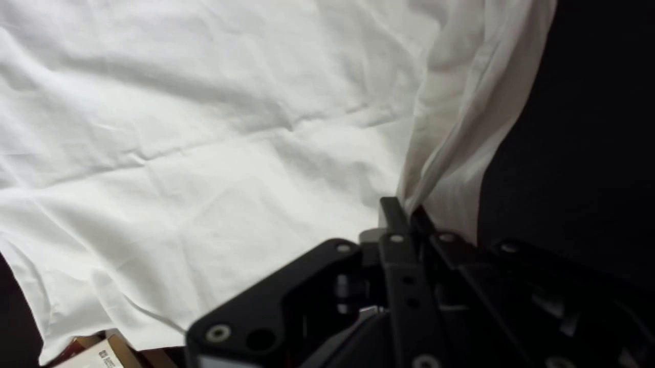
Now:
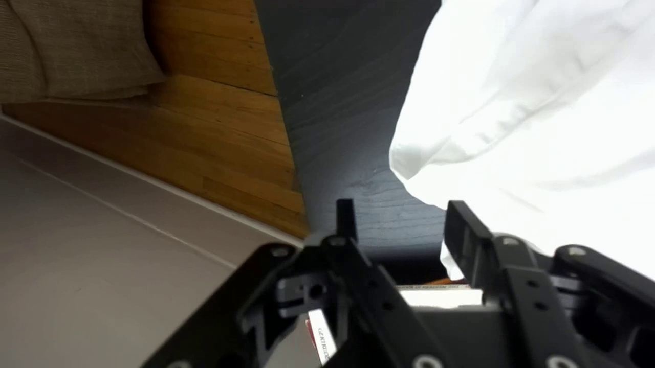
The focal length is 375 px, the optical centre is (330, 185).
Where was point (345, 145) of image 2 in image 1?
out of view
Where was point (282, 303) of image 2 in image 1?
on the gripper
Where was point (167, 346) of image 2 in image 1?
on the gripper
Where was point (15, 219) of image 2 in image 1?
out of view
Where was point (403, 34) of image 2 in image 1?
out of view
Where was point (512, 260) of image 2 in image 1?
on the gripper
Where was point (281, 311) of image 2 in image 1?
on the gripper
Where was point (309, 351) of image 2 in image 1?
out of view
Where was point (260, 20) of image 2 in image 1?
out of view
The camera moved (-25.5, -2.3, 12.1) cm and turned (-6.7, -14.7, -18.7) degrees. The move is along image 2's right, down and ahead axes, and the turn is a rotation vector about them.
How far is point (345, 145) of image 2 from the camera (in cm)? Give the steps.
Same point in image 1: out of view, so can't triangulate
Estimated depth ≈ 28.9 cm
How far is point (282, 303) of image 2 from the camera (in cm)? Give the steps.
Same point in image 1: it moves with the camera, so can't triangulate
Estimated depth ≈ 11.3 cm
